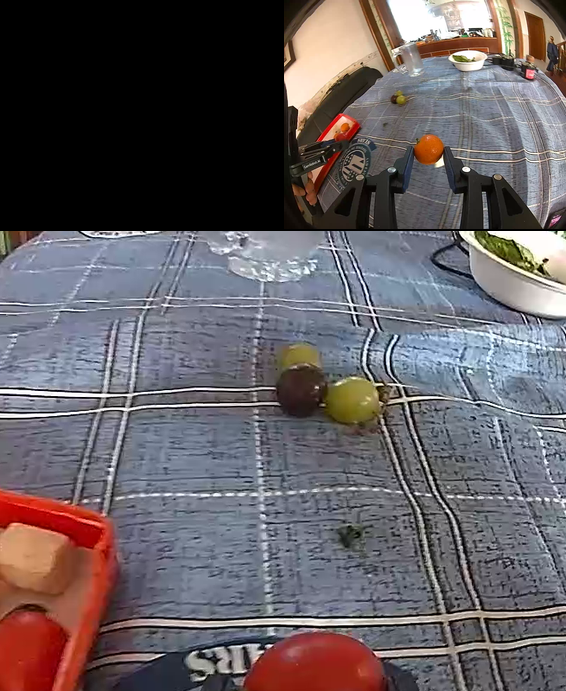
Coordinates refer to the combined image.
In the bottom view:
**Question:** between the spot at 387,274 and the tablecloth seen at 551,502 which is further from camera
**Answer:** The more distant is the spot at 387,274.

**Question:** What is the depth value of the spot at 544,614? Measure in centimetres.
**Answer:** Roughly 19.3 cm.

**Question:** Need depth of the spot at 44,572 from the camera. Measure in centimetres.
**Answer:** Its depth is about 17.5 cm.

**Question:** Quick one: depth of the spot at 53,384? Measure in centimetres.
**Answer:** Approximately 28.8 cm.

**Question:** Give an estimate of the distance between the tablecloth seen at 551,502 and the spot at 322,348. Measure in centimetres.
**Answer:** Best guess: 16.1 cm.

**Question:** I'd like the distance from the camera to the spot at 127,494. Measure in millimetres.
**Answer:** The camera is 235 mm from the spot at 127,494.

